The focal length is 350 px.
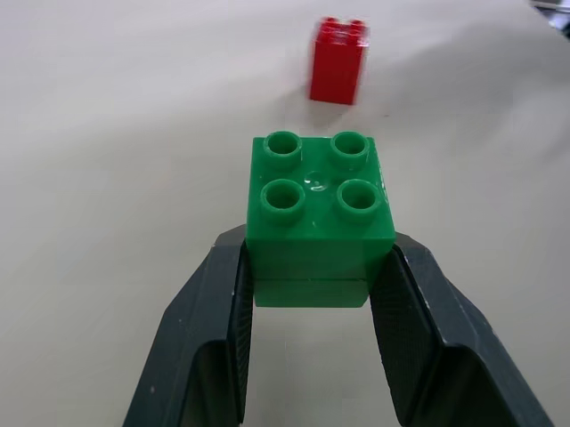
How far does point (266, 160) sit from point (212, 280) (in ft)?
0.111

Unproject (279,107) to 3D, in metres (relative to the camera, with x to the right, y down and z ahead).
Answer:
(-0.004, -0.071, 0.231)

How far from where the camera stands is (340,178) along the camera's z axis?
8.7 centimetres

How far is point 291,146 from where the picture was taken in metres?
0.091

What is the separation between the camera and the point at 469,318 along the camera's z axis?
6.2 cm

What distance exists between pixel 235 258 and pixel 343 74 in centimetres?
18.5

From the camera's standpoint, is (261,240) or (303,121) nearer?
(261,240)

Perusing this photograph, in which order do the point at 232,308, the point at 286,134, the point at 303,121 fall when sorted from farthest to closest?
1. the point at 303,121
2. the point at 286,134
3. the point at 232,308

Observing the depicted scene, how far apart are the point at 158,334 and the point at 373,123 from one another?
0.634 feet

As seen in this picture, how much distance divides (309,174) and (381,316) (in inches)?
1.51

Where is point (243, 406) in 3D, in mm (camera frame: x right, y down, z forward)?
(-9, 40, 72)

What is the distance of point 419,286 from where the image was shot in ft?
0.222

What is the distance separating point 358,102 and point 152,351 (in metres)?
0.215

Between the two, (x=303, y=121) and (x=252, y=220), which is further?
(x=303, y=121)

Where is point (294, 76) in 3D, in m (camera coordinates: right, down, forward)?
(0.007, -0.102, 0.257)

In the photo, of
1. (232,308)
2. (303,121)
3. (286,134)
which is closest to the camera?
(232,308)

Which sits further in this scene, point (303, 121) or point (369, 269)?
point (303, 121)

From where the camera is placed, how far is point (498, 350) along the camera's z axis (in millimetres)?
60

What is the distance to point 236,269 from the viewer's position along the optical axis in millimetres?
72

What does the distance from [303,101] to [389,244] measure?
0.588ft

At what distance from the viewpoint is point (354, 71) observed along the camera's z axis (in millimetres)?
222

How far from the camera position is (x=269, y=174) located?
0.087 m

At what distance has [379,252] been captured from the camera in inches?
3.12
